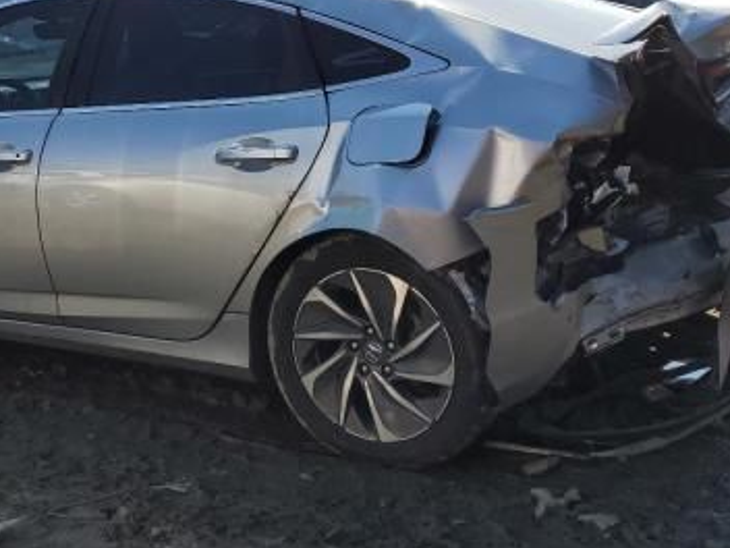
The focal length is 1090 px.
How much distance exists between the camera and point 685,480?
11.1 feet

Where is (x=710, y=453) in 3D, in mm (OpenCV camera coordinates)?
(1073, 560, 3573)

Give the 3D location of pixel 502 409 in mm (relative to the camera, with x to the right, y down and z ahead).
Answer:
(394, 392, 3230)

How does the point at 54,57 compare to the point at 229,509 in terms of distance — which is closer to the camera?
the point at 229,509

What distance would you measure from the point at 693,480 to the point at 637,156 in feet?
3.20

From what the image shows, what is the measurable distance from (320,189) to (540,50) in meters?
0.74

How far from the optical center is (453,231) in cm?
303

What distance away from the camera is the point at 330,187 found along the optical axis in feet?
10.5

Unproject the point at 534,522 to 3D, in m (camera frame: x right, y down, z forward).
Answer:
(0.47, 0.69, 3.16)

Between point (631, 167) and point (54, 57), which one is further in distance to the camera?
point (54, 57)

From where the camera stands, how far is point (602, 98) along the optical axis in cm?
306

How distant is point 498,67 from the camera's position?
3.12 metres

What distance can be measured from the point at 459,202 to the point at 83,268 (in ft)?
4.77

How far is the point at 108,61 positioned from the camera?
379 cm

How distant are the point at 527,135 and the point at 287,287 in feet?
2.90

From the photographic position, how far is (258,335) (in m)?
3.52

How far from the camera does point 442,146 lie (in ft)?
10.1

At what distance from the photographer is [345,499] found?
3282 mm

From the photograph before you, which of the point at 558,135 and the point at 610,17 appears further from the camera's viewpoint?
the point at 610,17

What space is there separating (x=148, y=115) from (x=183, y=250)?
48 cm

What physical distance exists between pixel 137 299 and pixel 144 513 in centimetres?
78
